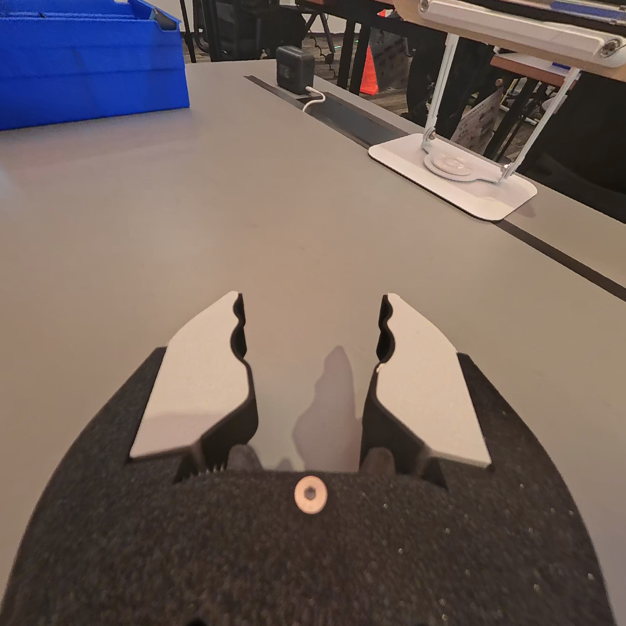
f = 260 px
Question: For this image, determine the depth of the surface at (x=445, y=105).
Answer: ~1599 millimeters

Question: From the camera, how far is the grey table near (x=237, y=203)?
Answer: ~303 millimeters

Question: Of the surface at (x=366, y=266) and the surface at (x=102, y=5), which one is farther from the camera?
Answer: the surface at (x=102, y=5)

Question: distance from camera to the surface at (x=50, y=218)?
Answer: ~258 millimeters

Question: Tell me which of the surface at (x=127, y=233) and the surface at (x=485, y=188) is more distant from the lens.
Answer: the surface at (x=485, y=188)

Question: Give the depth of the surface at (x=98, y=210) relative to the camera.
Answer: ~273 millimeters

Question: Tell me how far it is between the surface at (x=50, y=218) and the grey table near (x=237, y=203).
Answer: ~179 millimeters

